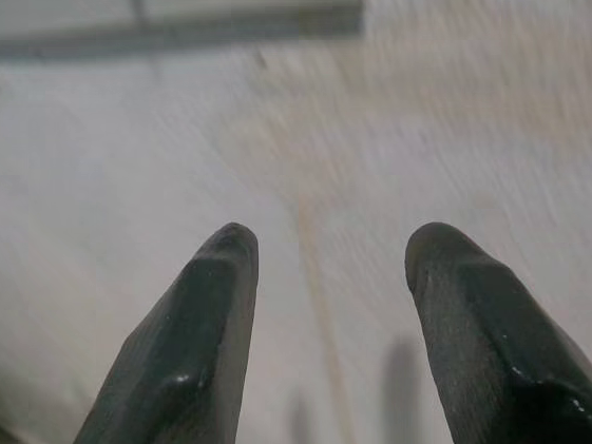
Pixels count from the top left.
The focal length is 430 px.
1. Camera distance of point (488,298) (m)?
0.067 m
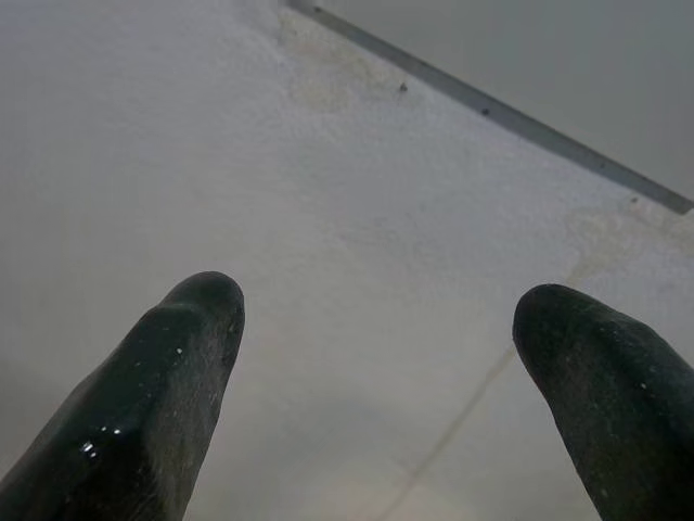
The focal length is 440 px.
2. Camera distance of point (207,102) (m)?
0.289 m
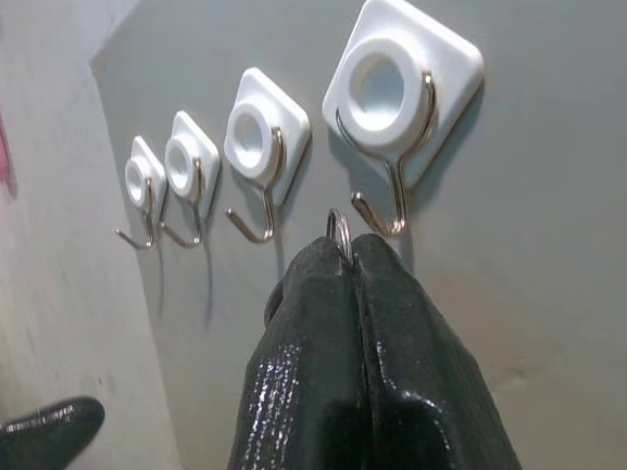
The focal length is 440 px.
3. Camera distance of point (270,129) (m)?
0.157 m
